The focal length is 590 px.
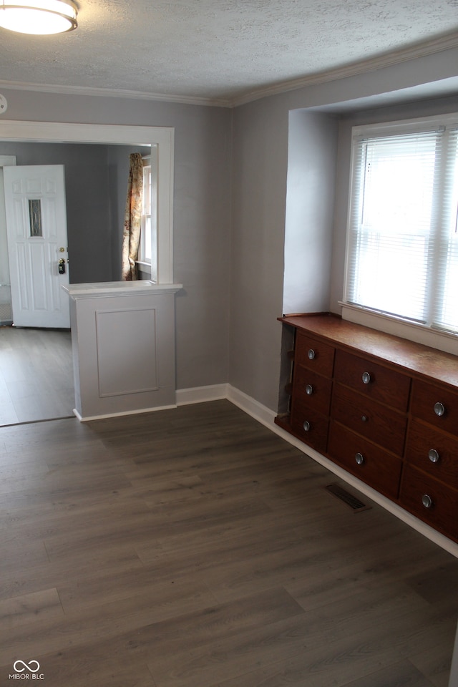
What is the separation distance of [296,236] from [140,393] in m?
1.76

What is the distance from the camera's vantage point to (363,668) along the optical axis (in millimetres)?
2227

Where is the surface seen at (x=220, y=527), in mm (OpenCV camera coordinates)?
(-44, 984, 3139)

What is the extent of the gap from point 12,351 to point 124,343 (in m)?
2.36

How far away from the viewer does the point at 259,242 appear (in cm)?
443

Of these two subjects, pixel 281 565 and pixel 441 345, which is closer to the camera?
pixel 281 565

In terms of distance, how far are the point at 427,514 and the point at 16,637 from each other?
6.62 feet

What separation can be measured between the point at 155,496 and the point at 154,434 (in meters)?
0.93

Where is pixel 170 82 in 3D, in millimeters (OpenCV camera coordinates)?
(-386, -1725, 3889)

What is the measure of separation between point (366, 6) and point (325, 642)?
253 centimetres

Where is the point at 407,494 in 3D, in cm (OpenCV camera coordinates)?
(96, 81, 317)

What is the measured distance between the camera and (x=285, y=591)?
265cm

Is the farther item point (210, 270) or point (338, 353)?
point (210, 270)

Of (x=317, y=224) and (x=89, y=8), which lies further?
(x=317, y=224)

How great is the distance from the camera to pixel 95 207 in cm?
747

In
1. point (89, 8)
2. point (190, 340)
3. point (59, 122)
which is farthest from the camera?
point (190, 340)

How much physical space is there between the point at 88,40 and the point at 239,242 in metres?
2.12

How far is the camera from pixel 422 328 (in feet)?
11.5

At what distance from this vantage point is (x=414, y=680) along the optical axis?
217 cm

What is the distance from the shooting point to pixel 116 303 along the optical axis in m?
4.53

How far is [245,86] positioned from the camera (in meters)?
3.97

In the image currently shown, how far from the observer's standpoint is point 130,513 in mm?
3258

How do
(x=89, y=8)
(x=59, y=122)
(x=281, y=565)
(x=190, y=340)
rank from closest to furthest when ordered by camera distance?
(x=89, y=8) → (x=281, y=565) → (x=59, y=122) → (x=190, y=340)
